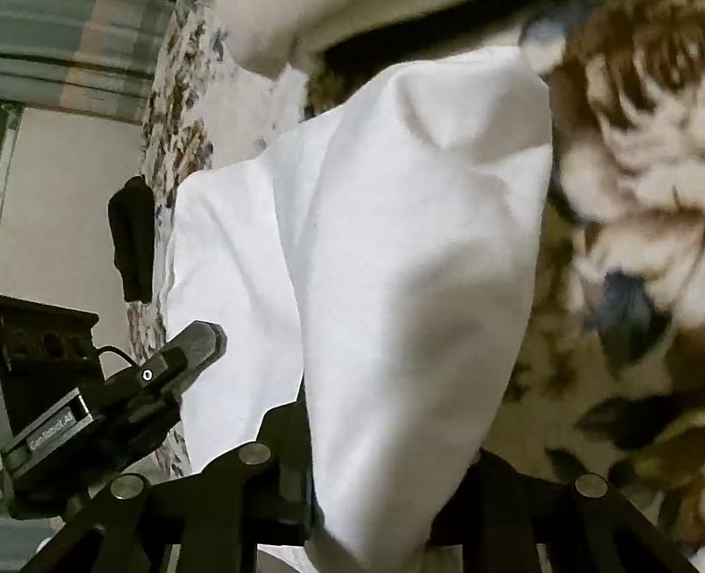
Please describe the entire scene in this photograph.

A black gripper holds a piece of white fabric above a surface covered with a cream floral textile. Another black robotic gripper is visible at the left, with a dark item lying beyond it. Part of a pale cloth appears at the top of the view.

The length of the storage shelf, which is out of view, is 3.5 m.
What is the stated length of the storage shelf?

The stated length of the storage shelf is 3.5 m.

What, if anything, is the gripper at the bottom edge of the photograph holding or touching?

A piece of white fabric.

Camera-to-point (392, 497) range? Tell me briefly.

Roughly 7.0cm from the viewpoint.

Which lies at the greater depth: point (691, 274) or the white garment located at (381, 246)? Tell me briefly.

Point (691, 274) is deeper.

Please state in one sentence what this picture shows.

The picture shows white fabric being handled by black robotic grippers over a floral-patterned textile.

